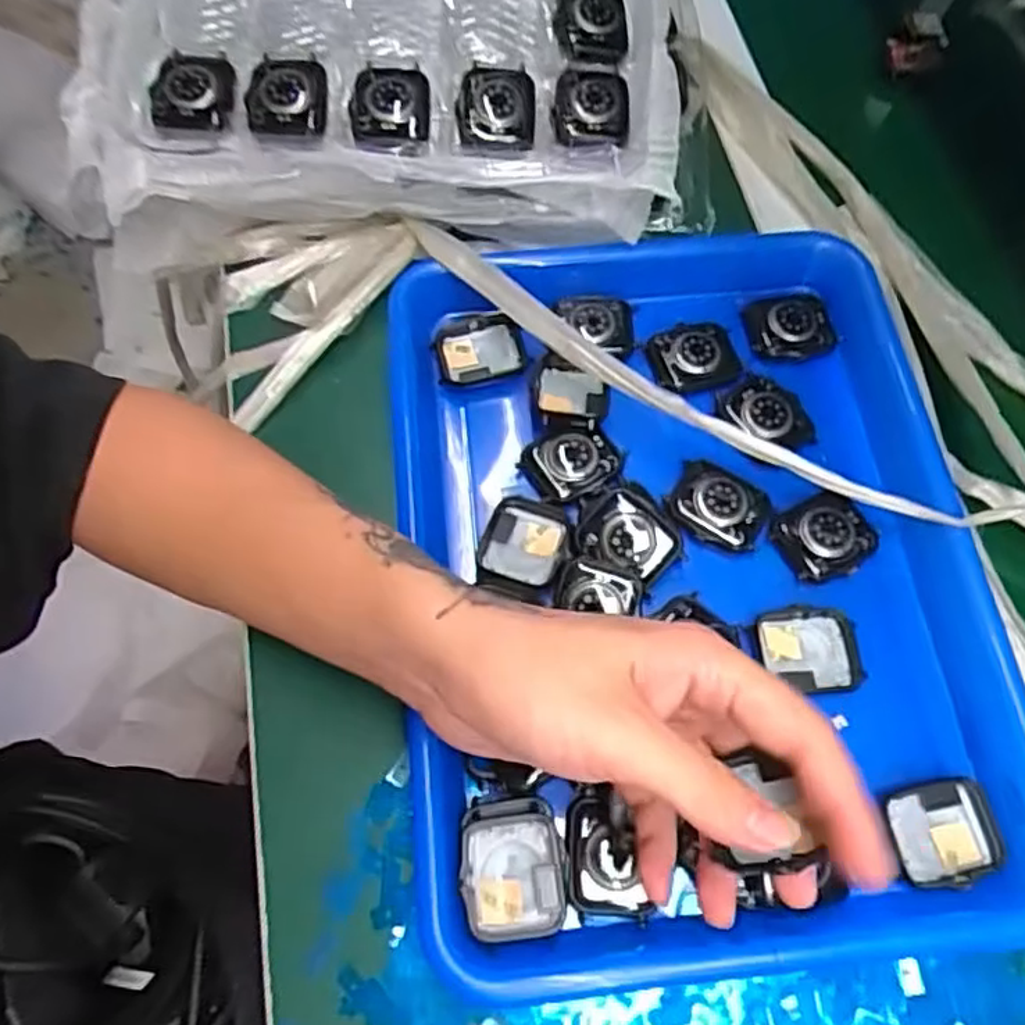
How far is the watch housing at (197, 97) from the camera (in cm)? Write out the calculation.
Edge pixels: (148, 92), (234, 92)
True size ≈ 4.4 cm
Size in the image = 234 − 148 = 86 px
Focal length ≈ 800 px
Distance = focal length × true size / size in the image = 800 × 4.4 / 86 = 40.9 cm
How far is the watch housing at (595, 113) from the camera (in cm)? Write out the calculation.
Edge pixels: (590, 70), (590, 147)
True size ≈ 3.9 cm
Size in the image = 147 − 70 = 77 px
Distance = focal length × true size / size in the image = 800 × 3.9 / 77 = 40.5 cm
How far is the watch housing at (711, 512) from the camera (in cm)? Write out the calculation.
Edge pixels: (674, 485), (761, 531)
True size ≈ 4.6 cm
Size in the image = √((761 − 674)² + (531 − 485)²) = 98 px
Distance = focal length × true size / size in the image = 800 × 4.6 / 98 = 37.6 cm
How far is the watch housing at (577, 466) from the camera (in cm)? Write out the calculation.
Edge pixels: (519, 465), (622, 465)
True size ≈ 4.9 cm
Size in the image = 622 − 519 = 103 px
Distance = focal length × true size / size in the image = 800 × 4.9 / 103 = 38.1 cm
